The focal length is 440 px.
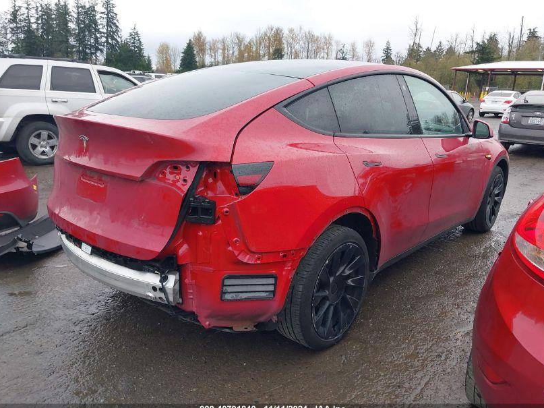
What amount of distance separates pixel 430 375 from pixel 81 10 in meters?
88.1

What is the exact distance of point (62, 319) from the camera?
296 centimetres

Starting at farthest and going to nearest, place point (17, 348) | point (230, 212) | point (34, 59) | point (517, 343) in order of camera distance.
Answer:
point (34, 59)
point (17, 348)
point (230, 212)
point (517, 343)

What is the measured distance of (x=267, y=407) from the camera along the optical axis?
2.21 metres

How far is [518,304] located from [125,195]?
5.92 ft

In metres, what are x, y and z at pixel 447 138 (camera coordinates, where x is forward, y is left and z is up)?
(3.55, -1.41, 0.53)

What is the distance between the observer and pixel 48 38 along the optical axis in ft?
220

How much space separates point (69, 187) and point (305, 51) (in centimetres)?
7603

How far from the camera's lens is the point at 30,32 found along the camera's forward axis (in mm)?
65335

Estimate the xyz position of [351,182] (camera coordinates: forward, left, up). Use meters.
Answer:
(2.51, -0.45, 0.12)

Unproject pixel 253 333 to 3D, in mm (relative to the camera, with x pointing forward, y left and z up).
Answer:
(2837, 121, -830)

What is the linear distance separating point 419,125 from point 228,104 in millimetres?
1645

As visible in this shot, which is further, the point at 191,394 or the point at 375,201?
the point at 375,201

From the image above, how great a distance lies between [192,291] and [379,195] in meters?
1.30

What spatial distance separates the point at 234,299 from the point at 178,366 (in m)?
0.64

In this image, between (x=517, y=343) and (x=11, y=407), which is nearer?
(x=517, y=343)

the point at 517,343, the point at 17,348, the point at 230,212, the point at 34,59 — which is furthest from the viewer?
the point at 34,59

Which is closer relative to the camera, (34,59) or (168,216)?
(168,216)

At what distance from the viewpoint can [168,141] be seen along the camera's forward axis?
2.06 metres

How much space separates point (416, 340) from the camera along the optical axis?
9.09 ft

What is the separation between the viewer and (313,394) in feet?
7.54

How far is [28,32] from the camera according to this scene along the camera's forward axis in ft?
215

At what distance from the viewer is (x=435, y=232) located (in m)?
3.59
